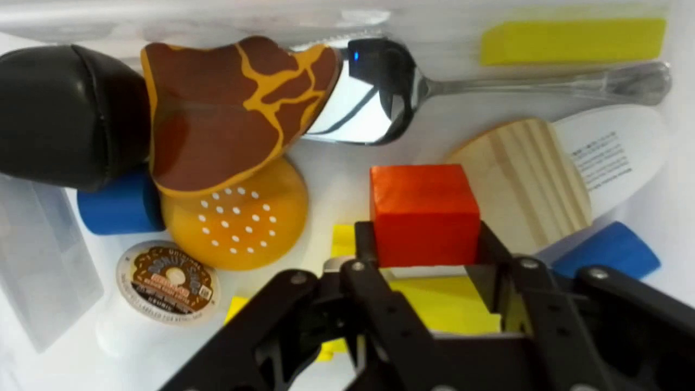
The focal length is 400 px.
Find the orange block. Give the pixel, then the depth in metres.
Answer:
(425, 217), 0.150 metres

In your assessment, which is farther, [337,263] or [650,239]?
[650,239]

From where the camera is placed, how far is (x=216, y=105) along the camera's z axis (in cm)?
16.8

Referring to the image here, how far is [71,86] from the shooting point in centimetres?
14.1

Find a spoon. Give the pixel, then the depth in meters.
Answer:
(542, 87), 0.187 meters

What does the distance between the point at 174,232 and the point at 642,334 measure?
191 millimetres

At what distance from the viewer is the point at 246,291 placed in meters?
0.23

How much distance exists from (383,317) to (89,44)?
6.98 inches

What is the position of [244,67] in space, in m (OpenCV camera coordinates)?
(-0.045, -0.055, 0.167)

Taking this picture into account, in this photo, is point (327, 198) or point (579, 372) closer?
point (579, 372)

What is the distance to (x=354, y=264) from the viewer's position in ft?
0.41

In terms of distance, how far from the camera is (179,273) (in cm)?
19.9

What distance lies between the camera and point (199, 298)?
0.649ft

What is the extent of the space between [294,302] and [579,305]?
81mm

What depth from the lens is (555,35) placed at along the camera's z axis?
0.15m

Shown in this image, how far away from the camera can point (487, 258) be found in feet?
0.46

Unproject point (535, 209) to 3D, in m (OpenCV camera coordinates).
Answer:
(0.094, 0.006, 0.201)

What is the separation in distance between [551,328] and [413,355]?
34 mm
